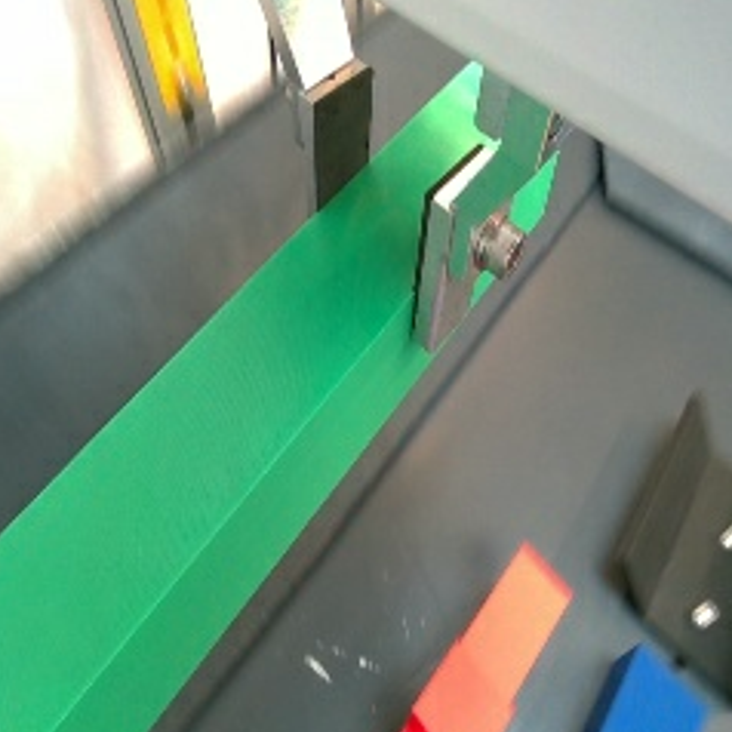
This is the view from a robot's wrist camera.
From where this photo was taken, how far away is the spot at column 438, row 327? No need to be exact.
5 in.
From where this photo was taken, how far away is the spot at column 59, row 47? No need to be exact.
11 in.
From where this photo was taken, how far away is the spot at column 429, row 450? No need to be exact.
14 in.
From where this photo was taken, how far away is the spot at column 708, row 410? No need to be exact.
15 in.
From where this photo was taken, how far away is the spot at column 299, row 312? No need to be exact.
5 in.
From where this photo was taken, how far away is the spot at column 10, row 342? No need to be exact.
10 in.
